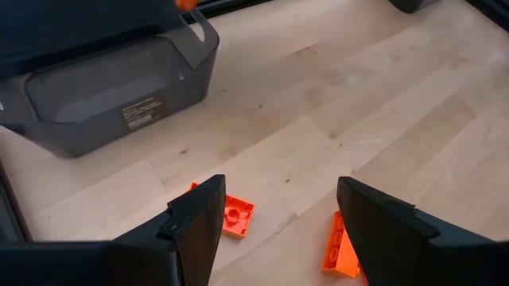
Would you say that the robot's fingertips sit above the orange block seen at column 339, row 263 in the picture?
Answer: Yes
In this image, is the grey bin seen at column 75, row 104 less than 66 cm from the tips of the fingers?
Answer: Yes
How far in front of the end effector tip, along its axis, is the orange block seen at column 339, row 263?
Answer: 8.5 cm
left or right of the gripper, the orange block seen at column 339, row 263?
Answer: Right
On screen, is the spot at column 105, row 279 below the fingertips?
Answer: Yes
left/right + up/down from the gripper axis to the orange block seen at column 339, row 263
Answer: Right: 6.5 cm and down: 12.4 cm
